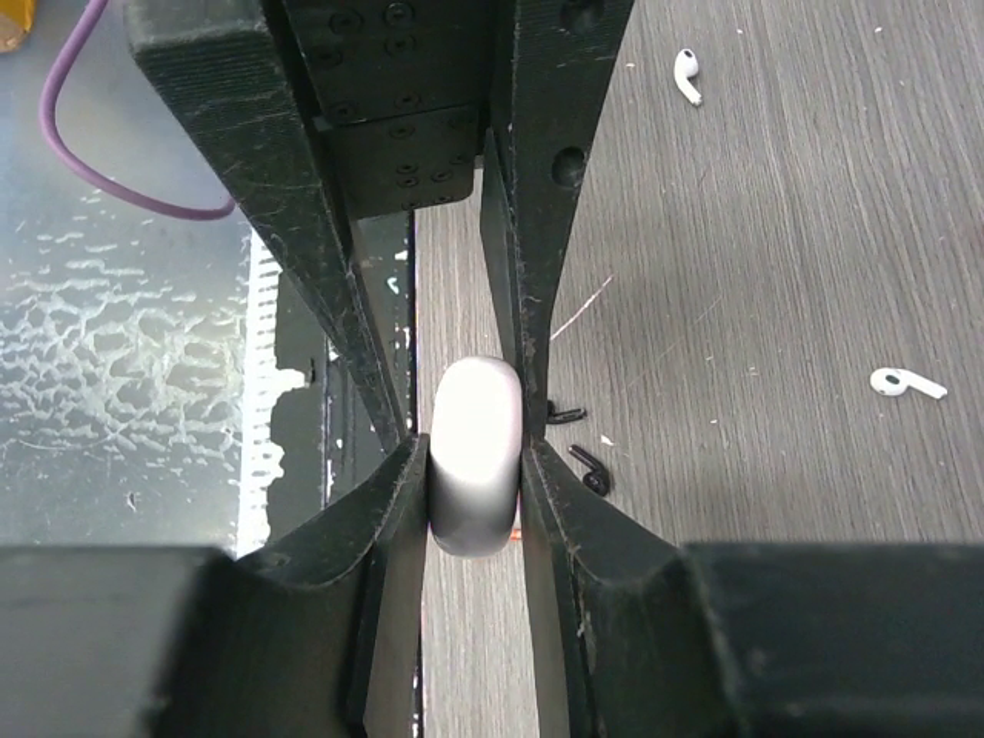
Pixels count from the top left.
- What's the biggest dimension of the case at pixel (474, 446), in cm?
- Best guess, 4.5 cm.
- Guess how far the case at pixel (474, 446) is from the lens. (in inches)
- Depth: 5.1 in.
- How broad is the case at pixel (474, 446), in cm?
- Just about 1.9 cm.
